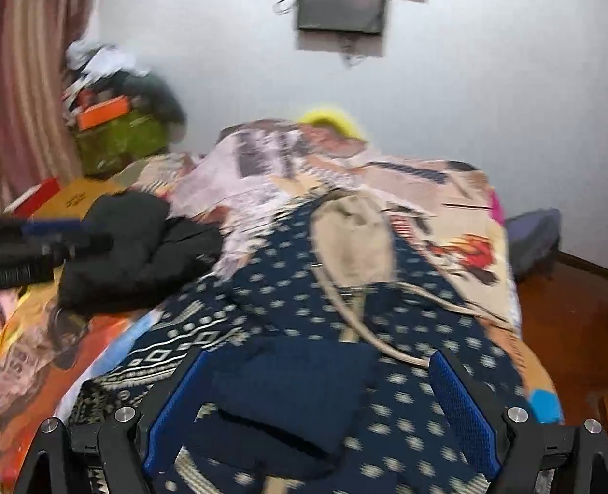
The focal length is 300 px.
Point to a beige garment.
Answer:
[352,239]

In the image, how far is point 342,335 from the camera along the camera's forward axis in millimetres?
288

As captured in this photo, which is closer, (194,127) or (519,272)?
(519,272)

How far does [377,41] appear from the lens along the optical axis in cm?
109.7

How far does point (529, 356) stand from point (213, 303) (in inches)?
16.02

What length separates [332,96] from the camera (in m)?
1.324

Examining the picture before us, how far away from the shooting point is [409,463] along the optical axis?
6.42 inches

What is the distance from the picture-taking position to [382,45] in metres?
1.103

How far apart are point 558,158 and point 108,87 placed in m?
2.341

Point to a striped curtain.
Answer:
(13, 75)

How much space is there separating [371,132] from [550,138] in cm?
94.9

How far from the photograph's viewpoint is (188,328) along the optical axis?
12.02 inches

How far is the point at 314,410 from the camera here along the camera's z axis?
19.5 centimetres

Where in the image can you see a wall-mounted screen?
(341, 4)

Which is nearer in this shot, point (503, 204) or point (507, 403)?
point (507, 403)

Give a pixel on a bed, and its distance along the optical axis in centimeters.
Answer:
(472,254), 51.2 centimeters

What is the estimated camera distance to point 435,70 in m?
1.093

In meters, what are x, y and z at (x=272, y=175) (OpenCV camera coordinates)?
(-0.067, -0.152, 0.615)

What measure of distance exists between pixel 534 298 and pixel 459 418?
1.469 meters

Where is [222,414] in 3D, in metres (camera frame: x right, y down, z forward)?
(-0.070, 0.138, 0.215)

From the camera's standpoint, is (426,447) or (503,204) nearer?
(426,447)
